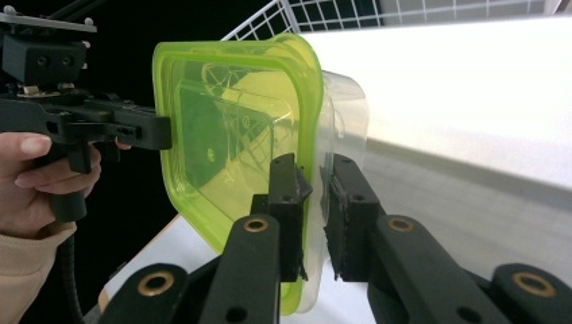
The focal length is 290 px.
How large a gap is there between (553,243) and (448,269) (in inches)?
12.46

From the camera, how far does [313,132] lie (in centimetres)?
9.6

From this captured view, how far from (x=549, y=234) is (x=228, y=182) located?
30.7 cm

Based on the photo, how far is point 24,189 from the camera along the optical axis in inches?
9.42

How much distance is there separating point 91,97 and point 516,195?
16.87 inches

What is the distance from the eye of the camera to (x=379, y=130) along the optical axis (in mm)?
477

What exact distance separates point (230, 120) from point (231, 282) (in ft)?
0.46

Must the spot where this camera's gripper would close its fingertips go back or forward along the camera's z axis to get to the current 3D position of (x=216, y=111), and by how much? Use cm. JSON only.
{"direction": "forward", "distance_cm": 7.6}

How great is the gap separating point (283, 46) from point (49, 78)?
0.702 ft

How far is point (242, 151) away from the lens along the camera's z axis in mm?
185

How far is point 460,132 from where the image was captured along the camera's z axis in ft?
1.34

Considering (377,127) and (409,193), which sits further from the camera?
(377,127)

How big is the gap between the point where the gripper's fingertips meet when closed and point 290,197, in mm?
36

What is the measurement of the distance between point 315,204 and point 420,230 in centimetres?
4.0

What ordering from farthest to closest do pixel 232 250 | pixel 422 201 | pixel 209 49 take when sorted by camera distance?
pixel 422 201, pixel 209 49, pixel 232 250

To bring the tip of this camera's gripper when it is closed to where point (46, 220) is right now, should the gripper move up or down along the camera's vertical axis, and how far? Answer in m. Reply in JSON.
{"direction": "down", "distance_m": 0.048}

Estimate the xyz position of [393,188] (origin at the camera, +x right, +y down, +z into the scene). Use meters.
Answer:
(0.144, 0.036, 0.391)

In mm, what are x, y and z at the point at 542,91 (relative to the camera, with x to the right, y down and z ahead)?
(342, -94, 386)

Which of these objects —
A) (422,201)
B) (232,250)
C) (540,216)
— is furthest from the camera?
(422,201)

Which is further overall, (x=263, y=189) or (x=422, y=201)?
(x=422, y=201)

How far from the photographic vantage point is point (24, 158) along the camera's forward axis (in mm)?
196

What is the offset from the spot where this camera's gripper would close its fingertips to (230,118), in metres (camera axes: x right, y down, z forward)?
(-0.043, -0.034, 0.070)

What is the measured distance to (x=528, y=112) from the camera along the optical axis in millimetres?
382

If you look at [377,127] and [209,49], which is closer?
[209,49]

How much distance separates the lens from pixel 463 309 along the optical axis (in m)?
0.05

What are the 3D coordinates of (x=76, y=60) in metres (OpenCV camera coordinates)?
(-0.169, -0.082, 0.235)

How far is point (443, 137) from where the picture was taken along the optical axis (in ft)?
1.37
